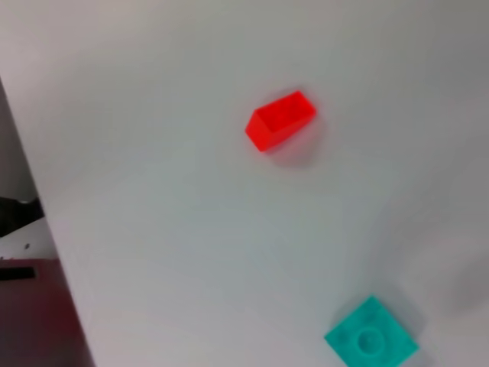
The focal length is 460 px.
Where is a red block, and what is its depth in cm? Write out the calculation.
Pixel: (277, 120)
Endpoints: (249, 136), (309, 102)
Apparent size = sqrt((309 - 249)**2 + (136 - 102)**2) = 69 px
Actual size ~ 3.7 cm
Depth = focal length * actual size / apparent size = 460 * 3.7 / 69 = 24.7 cm
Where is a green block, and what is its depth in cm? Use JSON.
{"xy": [369, 339], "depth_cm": 22.1}
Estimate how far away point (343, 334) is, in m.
0.225
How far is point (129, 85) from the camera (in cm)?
27.3
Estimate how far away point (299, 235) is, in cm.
24.1
